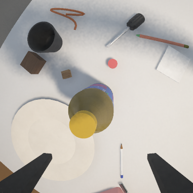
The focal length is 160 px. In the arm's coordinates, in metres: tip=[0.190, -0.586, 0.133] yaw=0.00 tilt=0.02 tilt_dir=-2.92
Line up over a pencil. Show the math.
Pencil: pixel (121, 161)
Where the gripper would land: (104, 122)
Offset right in the picture ≈ 0.032 m
Offset up in the picture ≈ -0.162 m
Picture right, in the arm's axes = (cos(yaw), sin(yaw)) = (cos(0.00), sin(0.00)) = (1.000, 0.000)
Picture up, in the arm's axes = (-sin(yaw), cos(yaw)) = (0.000, 1.000)
Move = offset right · picture right + offset up · picture up = 0.032 · (1.000, 0.000) + (-0.162) · (0.000, 1.000) = (0.032, -0.162) m
New position = tip + move = (0.190, -0.586) + (0.032, -0.162) = (0.222, -0.748) m
Distance to move = √(0.032² + (-0.162)²) = 0.165 m
Lined up to begin with (within 0.02 m)? 0.165 ≥ 0.02, so no
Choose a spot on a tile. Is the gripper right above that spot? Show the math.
Tile: pixel (172, 64)
Where the gripper would land: (104, 122)
Offset right in the picture ≈ 0.158 m
Offset up in the picture ≈ 0.085 m
Picture right, in the arm's axes = (cos(yaw), sin(yaw)) = (cos(0.00), sin(0.00)) = (1.000, 0.000)
Picture up, in the arm's axes = (-sin(yaw), cos(yaw)) = (0.000, 1.000)
Move = offset right · picture right + offset up · picture up = 0.158 · (1.000, 0.000) + 0.085 · (0.000, 1.000) = (0.158, 0.085) m
New position = tip + move = (0.190, -0.586) + (0.158, 0.085) = (0.348, -0.501) m
Distance to move = √(0.158² + 0.085²) = 0.179 m
Lined up (within 0.02 m)? 0.179 ≥ 0.02, so no
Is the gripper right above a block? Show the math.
Block: pixel (66, 74)
Where the gripper would land: (104, 122)
Offset right in the picture ≈ -0.096 m
Offset up in the picture ≈ 0.066 m
Picture right, in the arm's axes = (cos(yaw), sin(yaw)) = (cos(0.00), sin(0.00)) = (1.000, 0.000)
Picture up, in the arm's axes = (-sin(yaw), cos(yaw)) = (0.000, 1.000)
Move = offset right · picture right + offset up · picture up = -0.096 · (1.000, 0.000) + 0.066 · (0.000, 1.000) = (-0.096, 0.066) m
New position = tip + move = (0.190, -0.586) + (-0.096, 0.066) = (0.094, -0.520) m
Distance to move = √((-0.096)² + 0.066²) = 0.116 m
Lined up (within 0.02 m)? 0.116 ≥ 0.02, so no
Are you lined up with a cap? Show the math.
Cap: pixel (112, 63)
Where the gripper would land: (104, 122)
Offset right in the picture ≈ 0.011 m
Offset up in the picture ≈ 0.088 m
Picture right, in the arm's axes = (cos(yaw), sin(yaw)) = (cos(0.00), sin(0.00)) = (1.000, 0.000)
Picture up, in the arm's axes = (-sin(yaw), cos(yaw)) = (0.000, 1.000)
Move = offset right · picture right + offset up · picture up = 0.011 · (1.000, 0.000) + 0.088 · (0.000, 1.000) = (0.011, 0.088) m
New position = tip + move = (0.190, -0.586) + (0.011, 0.088) = (0.201, -0.498) m
Distance to move = √(0.011² + 0.088²) = 0.089 m
Lined up (within 0.02 m)? 0.089 ≥ 0.02, so no
